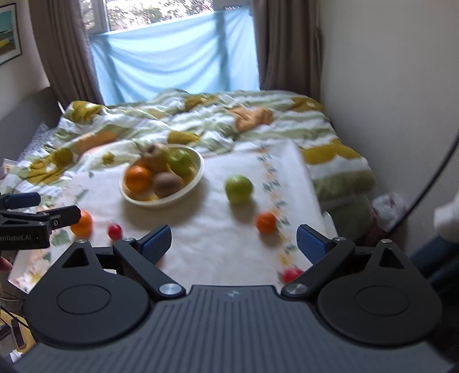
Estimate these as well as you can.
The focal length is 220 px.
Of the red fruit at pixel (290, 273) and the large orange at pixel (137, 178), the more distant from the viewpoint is the large orange.
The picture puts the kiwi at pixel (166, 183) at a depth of 0.406 m.
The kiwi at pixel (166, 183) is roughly 0.061 m across.
